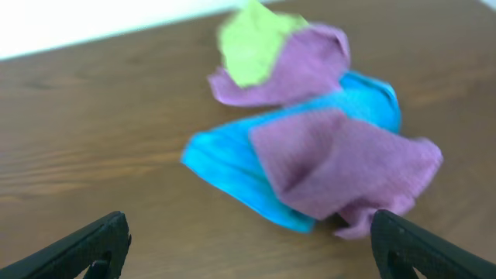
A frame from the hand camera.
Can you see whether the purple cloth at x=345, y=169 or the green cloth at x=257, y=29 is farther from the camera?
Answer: The green cloth.
